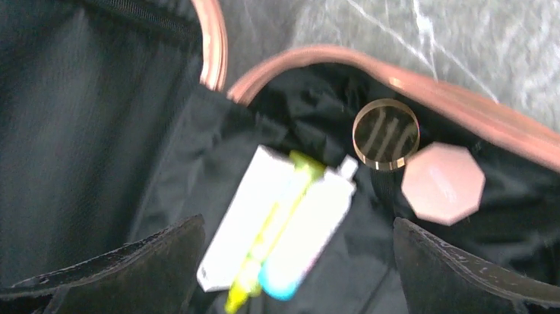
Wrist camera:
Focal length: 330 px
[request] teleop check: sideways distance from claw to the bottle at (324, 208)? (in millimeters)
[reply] 18 to the right
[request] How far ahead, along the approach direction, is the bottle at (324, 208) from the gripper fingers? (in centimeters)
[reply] 10.3
